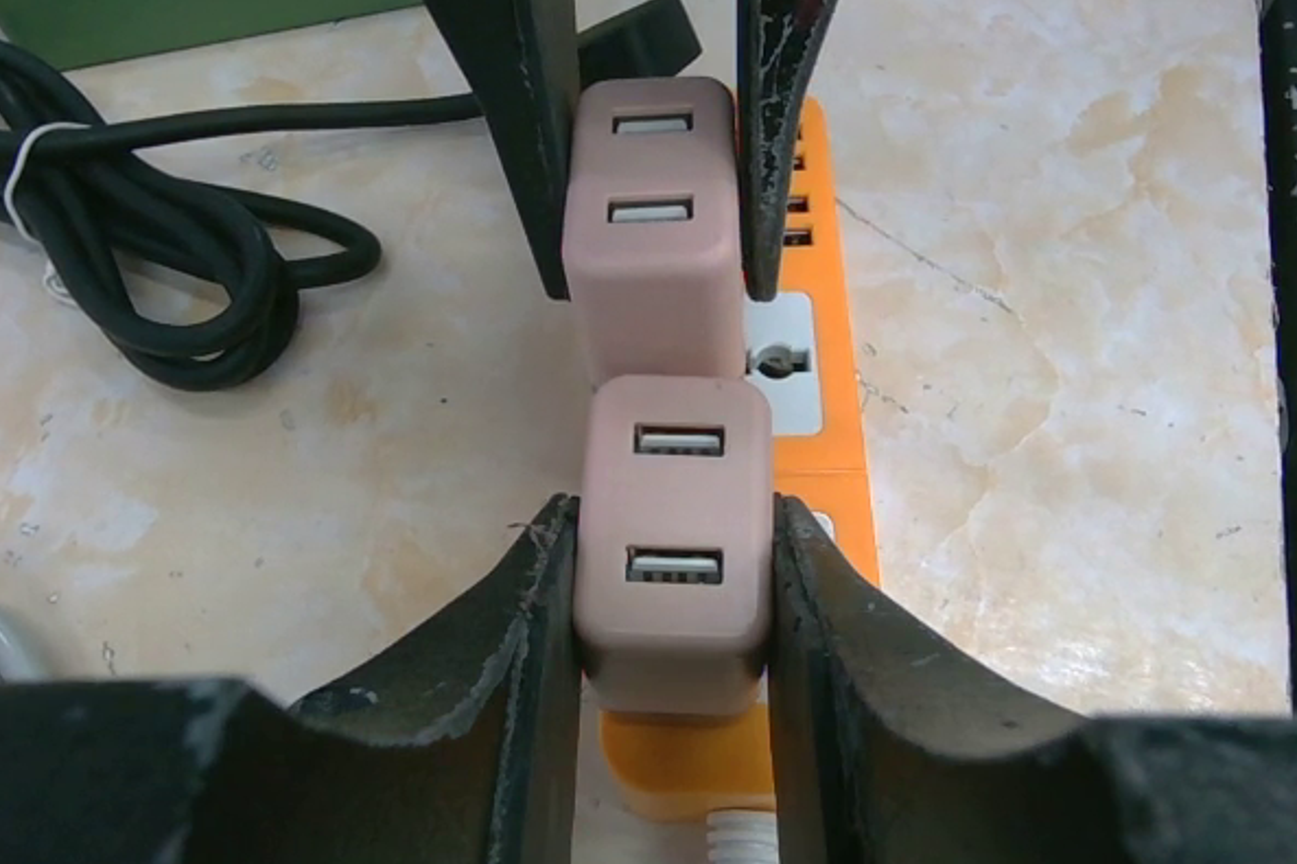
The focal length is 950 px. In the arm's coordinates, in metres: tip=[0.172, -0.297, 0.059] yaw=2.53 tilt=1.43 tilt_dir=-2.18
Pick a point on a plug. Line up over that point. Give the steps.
Plug: pixel (670, 604)
Spot straight below the gripper: (675, 520)
Error right in the image ≈ 0.001 m
Error up in the image ≈ -0.022 m
Image right, in the arm's axes = (cos(yaw), sin(yaw)) = (cos(2.53), sin(2.53)) = (-0.819, 0.574)
Image up, in the arm's axes = (-sin(yaw), cos(yaw)) = (-0.574, -0.819)
Move = error right * image right + error up * image up = 0.001 * (-0.819, 0.574) + (-0.022) * (-0.574, -0.819) = (0.012, 0.019) m
Goal = tip + move = (0.172, -0.297) + (0.012, 0.019) = (0.184, -0.278) m
Distance to move = sqrt(0.012^2 + 0.019^2) = 0.022 m
Lined up to begin with (within 0.02 m)? 0.022 >= 0.02, so no
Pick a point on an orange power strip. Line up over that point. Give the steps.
Orange power strip: pixel (690, 768)
Spot straight below the gripper: (675, 520)
Error right in the image ≈ 0.001 m
Error up in the image ≈ -0.034 m
Image right, in the arm's axes = (cos(yaw), sin(yaw)) = (cos(2.53), sin(2.53)) = (-0.819, 0.574)
Image up, in the arm's axes = (-sin(yaw), cos(yaw)) = (-0.574, -0.819)
Move = error right * image right + error up * image up = 0.001 * (-0.819, 0.574) + (-0.034) * (-0.574, -0.819) = (0.019, 0.028) m
Goal = tip + move = (0.172, -0.297) + (0.019, 0.028) = (0.191, -0.269) m
Distance to move = sqrt(0.019^2 + 0.028^2) = 0.034 m
Lined up to begin with (within 0.02 m)? 0.034 >= 0.02, so no
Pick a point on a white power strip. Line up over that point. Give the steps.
White power strip: pixel (792, 331)
Spot straight below the gripper: (675, 520)
Error right in the image ≈ 0.022 m
Error up in the image ≈ 0.050 m
Image right, in the arm's axes = (cos(yaw), sin(yaw)) = (cos(2.53), sin(2.53)) = (-0.819, 0.574)
Image up, in the arm's axes = (-sin(yaw), cos(yaw)) = (-0.574, -0.819)
Move = error right * image right + error up * image up = 0.022 * (-0.819, 0.574) + 0.050 * (-0.574, -0.819) = (-0.047, -0.028) m
Goal = tip + move = (0.172, -0.297) + (-0.047, -0.028) = (0.125, -0.325) m
Distance to move = sqrt((-0.047)^2 + (-0.028)^2) = 0.055 m
Lined up to begin with (within 0.02 m)? 0.055 >= 0.02, so no
